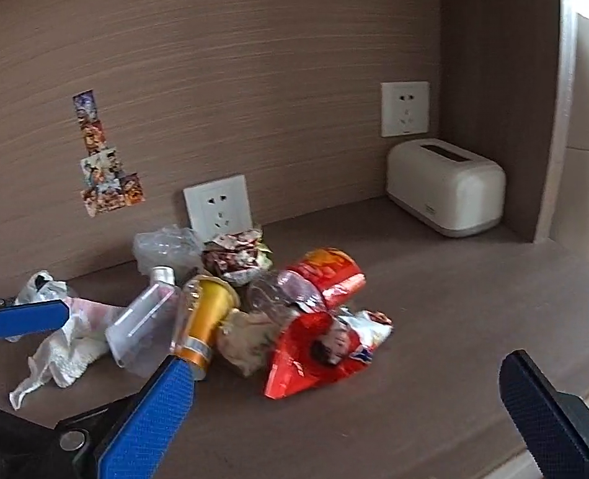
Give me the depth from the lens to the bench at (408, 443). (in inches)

9.2 in

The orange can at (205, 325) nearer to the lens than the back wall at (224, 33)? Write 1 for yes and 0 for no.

1

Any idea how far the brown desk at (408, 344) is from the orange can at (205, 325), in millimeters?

181 mm

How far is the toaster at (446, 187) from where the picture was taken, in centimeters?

44.2 cm

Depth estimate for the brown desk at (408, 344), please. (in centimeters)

32.1 cm

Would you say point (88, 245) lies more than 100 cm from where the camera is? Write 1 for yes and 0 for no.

0

